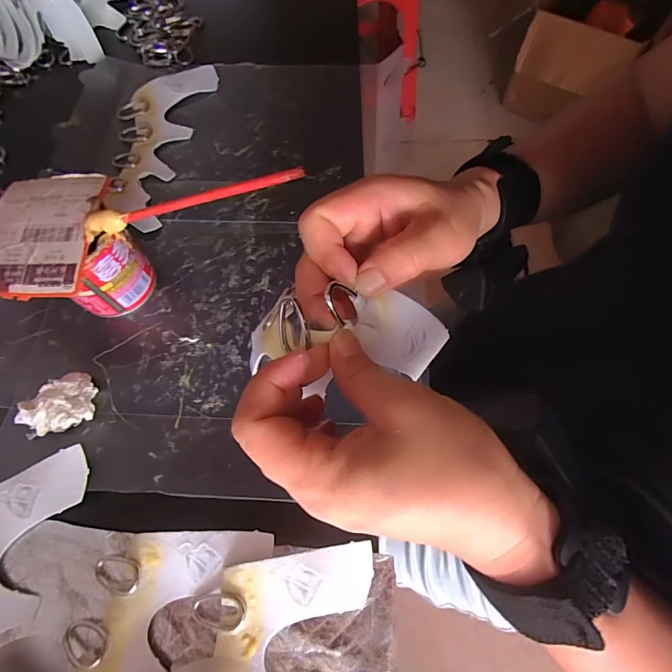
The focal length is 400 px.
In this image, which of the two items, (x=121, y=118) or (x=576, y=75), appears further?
(x=576, y=75)

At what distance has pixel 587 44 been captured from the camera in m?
1.171

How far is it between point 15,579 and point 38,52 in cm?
52.6

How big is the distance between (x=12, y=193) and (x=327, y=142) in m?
0.263

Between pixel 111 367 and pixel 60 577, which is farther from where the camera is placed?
pixel 111 367

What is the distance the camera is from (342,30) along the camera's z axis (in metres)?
0.630

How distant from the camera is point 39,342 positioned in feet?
1.053

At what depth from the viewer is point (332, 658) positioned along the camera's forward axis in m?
0.237

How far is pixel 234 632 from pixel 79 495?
0.435ft

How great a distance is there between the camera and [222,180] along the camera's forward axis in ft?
1.249

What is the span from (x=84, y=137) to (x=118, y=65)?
0.118 m

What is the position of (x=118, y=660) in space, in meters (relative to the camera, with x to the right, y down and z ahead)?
(-0.126, 0.189, 0.232)

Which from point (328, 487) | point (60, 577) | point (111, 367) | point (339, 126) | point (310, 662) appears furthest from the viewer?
point (339, 126)

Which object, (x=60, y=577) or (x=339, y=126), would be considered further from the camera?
(x=339, y=126)

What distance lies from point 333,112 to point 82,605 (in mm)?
458

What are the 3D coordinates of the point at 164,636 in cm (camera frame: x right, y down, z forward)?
(-10.4, 18.3, 24.3)

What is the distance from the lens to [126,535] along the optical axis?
266 mm

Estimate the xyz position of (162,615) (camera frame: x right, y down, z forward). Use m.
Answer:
(-0.108, 0.174, 0.248)

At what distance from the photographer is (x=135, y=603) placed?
24.5 cm

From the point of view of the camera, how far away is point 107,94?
0.419 m

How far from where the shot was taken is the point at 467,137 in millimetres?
1370

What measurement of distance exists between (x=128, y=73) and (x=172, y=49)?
0.184 ft

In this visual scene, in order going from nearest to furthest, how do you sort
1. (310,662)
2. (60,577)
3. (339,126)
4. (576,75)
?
(310,662), (60,577), (339,126), (576,75)
